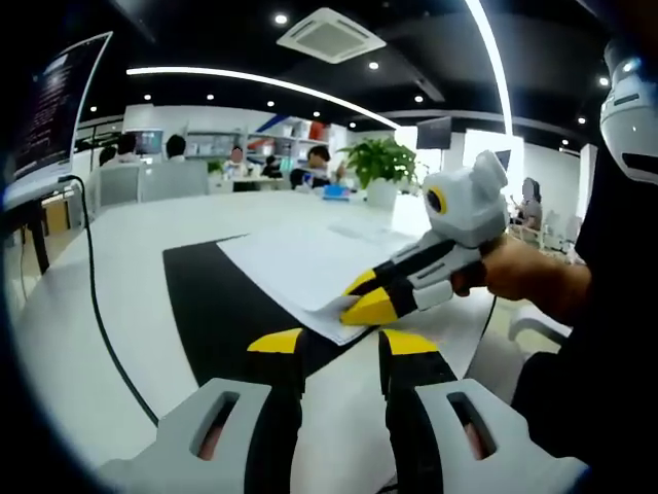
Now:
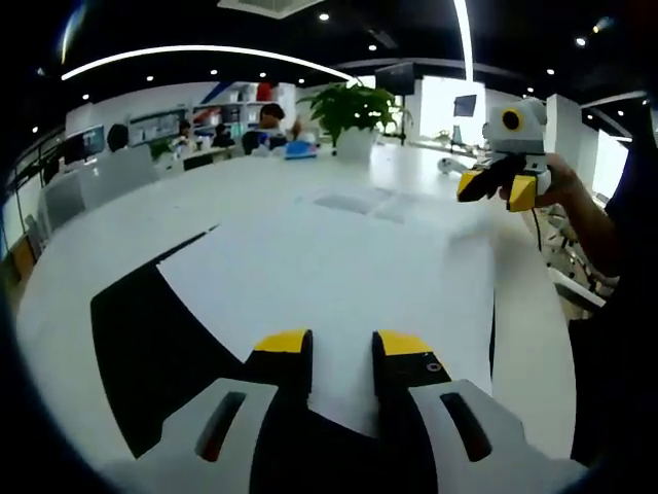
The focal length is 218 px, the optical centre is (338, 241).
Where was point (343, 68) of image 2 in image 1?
[391, 116]
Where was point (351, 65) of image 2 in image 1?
[398, 114]
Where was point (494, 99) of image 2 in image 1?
[531, 153]
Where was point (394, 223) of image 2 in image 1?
[376, 248]
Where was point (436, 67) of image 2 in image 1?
[478, 121]
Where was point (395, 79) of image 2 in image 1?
[433, 134]
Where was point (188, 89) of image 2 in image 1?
[245, 115]
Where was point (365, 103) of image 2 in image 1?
[394, 157]
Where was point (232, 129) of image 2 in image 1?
[282, 162]
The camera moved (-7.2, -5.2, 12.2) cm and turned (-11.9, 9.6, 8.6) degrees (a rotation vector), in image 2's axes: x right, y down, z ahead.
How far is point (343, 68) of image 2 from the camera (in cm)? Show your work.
Same point in image 1: (391, 116)
Lens distortion: too large to triangulate
Depth ≈ 442.3 cm
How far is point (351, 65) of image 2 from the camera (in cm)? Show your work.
Same point in image 1: (398, 114)
Lens distortion: too large to triangulate
Depth ≈ 416.2 cm
